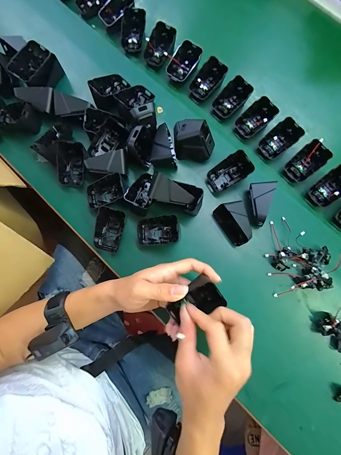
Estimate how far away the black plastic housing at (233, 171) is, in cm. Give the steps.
Endpoints: (209, 186), (248, 158)
True span ≈ 8.0 cm
Span in pixels = sqrt((248 - 209)^2 + (186 - 158)^2) = 48 px
Focal length ≈ 230 px
Depth = focal length * true span / span in pixels = 230 * 8.0 / 48 = 38.3 cm
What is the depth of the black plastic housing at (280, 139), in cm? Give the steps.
Endpoints: (261, 156), (296, 123)
True span ≈ 8.5 cm
Span in pixels = sqrt((296 - 261)^2 + (156 - 123)^2) = 48 px
Depth = focal length * true span / span in pixels = 230 * 8.5 / 48 = 40.7 cm
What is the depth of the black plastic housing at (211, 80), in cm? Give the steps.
Endpoints: (220, 62), (194, 100)
True span ≈ 8.7 cm
Span in pixels = sqrt((220 - 194)^2 + (100 - 62)^2) = 46 px
Depth = focal length * true span / span in pixels = 230 * 8.7 / 46 = 43.5 cm
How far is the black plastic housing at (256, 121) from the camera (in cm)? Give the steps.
Endpoints: (237, 135), (271, 102)
True span ≈ 8.6 cm
Span in pixels = sqrt((271 - 237)^2 + (135 - 102)^2) = 47 px
Depth = focal length * true span / span in pixels = 230 * 8.6 / 47 = 42.1 cm
